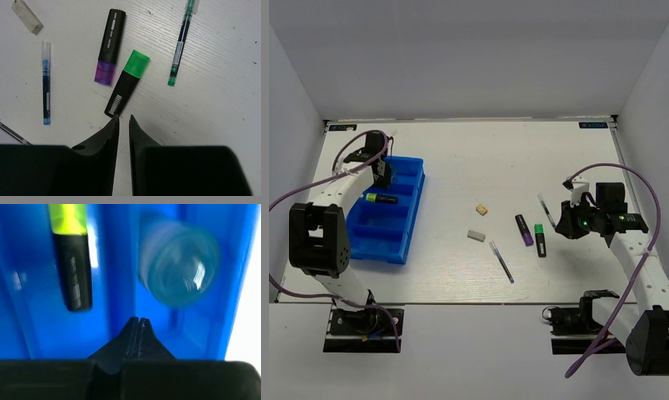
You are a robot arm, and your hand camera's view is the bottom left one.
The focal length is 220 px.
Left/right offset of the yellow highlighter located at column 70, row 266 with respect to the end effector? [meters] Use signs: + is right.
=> -0.059
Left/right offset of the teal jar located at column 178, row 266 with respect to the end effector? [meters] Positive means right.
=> +0.028
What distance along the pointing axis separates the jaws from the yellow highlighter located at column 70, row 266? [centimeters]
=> 5.4
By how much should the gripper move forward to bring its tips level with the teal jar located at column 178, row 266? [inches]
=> 1.5
